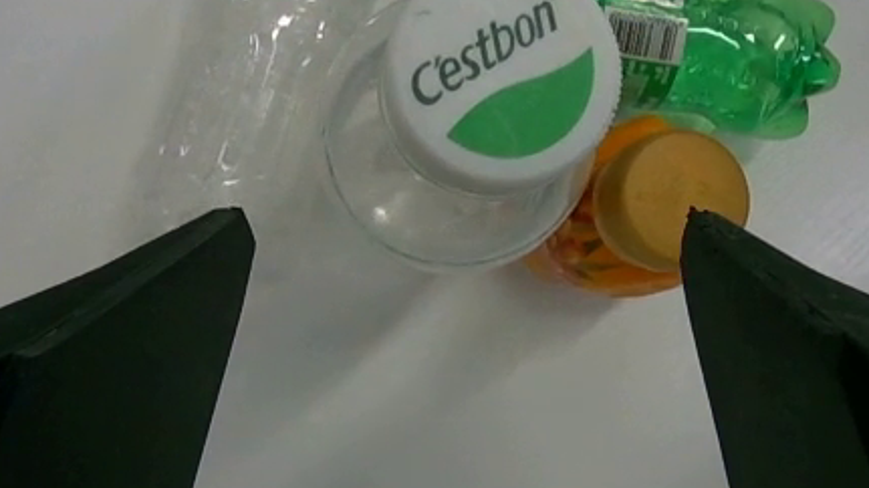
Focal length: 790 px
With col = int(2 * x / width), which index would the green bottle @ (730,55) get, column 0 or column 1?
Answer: column 1
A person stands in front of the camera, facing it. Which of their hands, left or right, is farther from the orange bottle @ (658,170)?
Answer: right
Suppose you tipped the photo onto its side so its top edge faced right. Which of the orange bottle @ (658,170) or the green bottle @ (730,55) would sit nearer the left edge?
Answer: the orange bottle
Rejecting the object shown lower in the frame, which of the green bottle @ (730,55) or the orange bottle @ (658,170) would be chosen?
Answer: the green bottle
